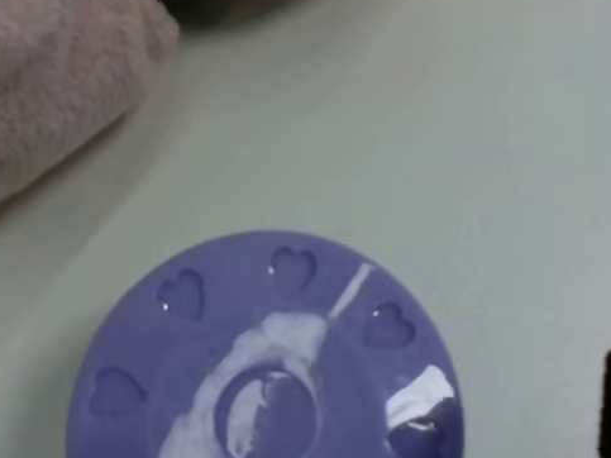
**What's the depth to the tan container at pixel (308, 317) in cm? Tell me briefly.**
I'd need a view that shows the tan container, and this one doesn't.

